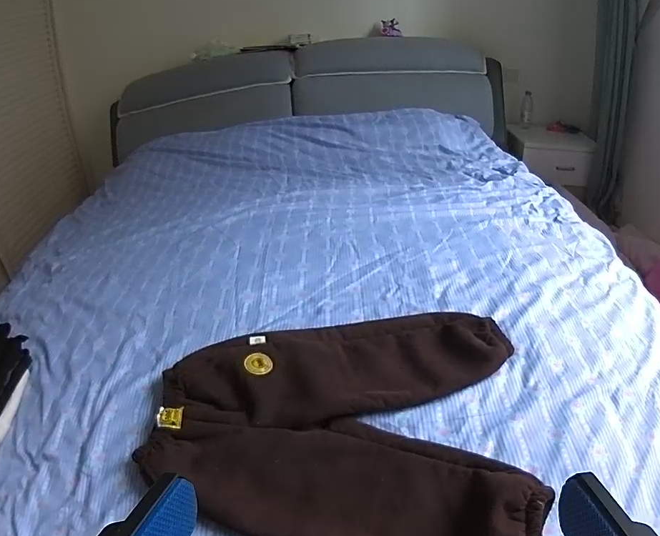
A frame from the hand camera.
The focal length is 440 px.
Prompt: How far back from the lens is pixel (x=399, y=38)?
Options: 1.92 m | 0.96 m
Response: 1.92 m

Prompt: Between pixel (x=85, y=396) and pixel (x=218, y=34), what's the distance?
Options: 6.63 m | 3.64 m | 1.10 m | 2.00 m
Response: 2.00 m

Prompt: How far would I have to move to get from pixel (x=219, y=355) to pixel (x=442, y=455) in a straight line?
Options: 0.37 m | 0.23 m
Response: 0.37 m

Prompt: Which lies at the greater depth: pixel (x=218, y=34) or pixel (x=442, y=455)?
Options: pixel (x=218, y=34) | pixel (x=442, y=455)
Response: pixel (x=218, y=34)

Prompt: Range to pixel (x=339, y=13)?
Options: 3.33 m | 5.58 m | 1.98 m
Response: 1.98 m

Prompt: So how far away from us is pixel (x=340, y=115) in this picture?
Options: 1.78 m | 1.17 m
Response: 1.78 m

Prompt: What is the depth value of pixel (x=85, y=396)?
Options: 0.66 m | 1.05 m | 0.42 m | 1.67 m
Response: 0.66 m

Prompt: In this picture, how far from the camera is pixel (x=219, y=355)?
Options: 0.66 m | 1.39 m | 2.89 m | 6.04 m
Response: 0.66 m

